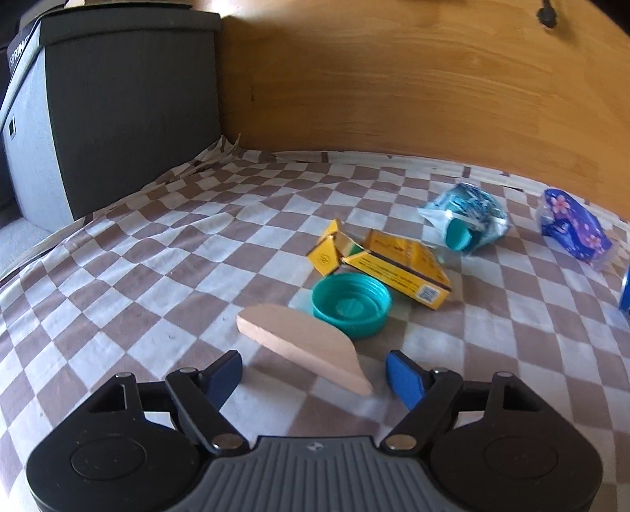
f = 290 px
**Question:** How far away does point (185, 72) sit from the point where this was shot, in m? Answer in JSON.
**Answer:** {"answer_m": 0.383}

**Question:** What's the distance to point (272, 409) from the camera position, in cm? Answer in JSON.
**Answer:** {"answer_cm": 13.7}

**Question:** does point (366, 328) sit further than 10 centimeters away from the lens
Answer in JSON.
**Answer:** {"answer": true}

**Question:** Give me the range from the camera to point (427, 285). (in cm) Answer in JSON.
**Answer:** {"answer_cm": 18.2}

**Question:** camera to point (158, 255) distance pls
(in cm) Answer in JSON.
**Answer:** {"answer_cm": 26.2}

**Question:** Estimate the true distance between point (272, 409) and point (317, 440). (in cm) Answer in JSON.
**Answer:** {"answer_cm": 8.2}

